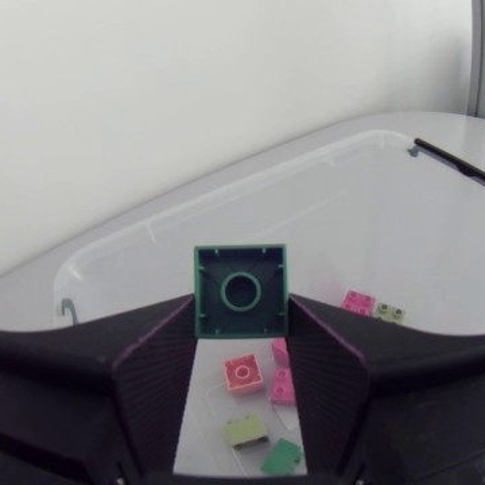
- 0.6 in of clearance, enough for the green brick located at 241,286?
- no
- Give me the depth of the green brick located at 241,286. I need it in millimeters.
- 103 mm
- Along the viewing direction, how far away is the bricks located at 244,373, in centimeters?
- 25.3 cm
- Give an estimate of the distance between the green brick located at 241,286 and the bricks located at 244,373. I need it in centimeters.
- 19.0 cm
